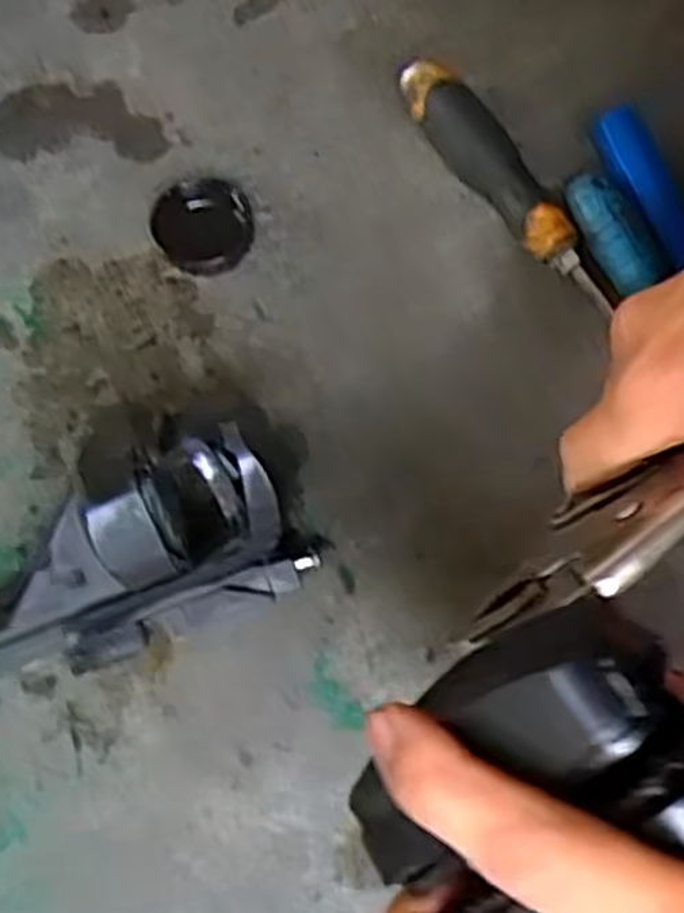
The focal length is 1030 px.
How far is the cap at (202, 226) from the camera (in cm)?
48.3
